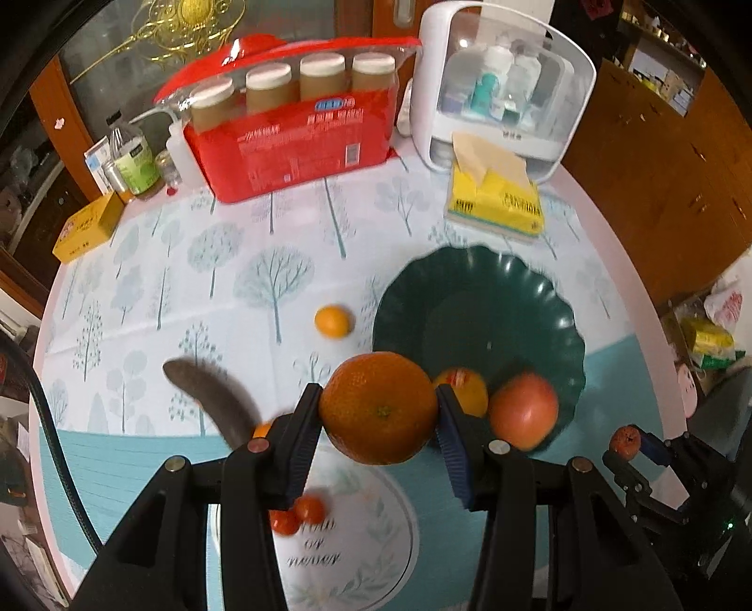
Should the camera pan right to bring the yellow box at pixel (x=505, y=204) to the centre of the shot?
yes
If you covered the left half of this photo with your hand, would most of the yellow box at pixel (x=505, y=204) still be visible?
yes
